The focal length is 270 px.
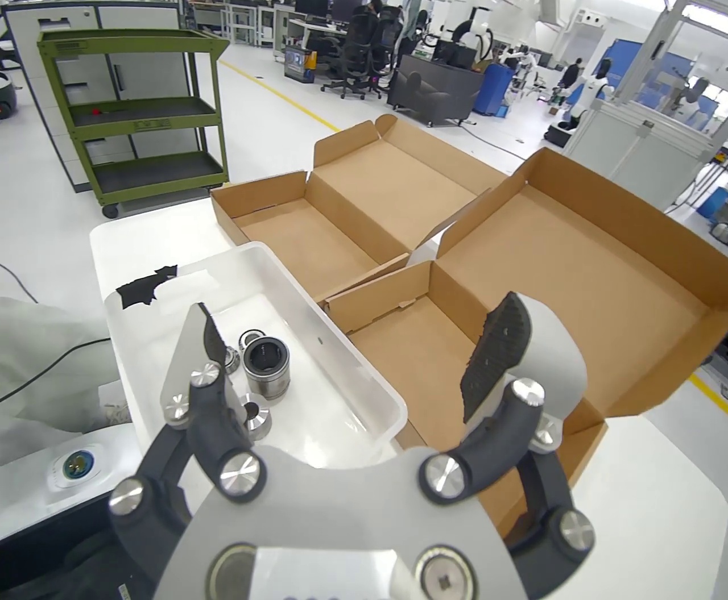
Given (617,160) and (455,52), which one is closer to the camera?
(617,160)

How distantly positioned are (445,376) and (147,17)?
180.1cm

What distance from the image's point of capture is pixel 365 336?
16.27 inches

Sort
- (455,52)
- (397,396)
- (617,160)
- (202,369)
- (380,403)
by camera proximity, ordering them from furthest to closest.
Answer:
(455,52) → (617,160) → (380,403) → (397,396) → (202,369)

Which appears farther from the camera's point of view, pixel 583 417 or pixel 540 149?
pixel 540 149

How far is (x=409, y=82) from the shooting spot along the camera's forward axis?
275.9 cm

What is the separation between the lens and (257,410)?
0.283m

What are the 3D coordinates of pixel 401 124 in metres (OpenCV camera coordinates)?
(0.109, -0.386, 0.626)

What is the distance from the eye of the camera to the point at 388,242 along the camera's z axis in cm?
48.8

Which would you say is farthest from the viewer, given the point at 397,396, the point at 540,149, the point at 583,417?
the point at 540,149

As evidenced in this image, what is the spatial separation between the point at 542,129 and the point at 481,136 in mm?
1499

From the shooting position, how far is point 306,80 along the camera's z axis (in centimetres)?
324.2

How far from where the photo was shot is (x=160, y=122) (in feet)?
3.770

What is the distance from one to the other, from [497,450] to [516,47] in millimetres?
6338

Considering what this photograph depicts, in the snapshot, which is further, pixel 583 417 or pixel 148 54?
pixel 148 54

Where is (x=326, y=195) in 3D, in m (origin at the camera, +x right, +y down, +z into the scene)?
(-0.062, -0.197, 0.571)

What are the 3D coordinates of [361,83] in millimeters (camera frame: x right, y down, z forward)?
(77, -2490, 3212)

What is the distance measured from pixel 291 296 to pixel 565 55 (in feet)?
22.524

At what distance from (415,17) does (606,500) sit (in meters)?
3.844

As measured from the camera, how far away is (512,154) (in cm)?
287.1

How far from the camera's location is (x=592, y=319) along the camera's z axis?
33.9cm

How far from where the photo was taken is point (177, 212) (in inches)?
21.01

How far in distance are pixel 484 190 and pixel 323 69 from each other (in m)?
3.898
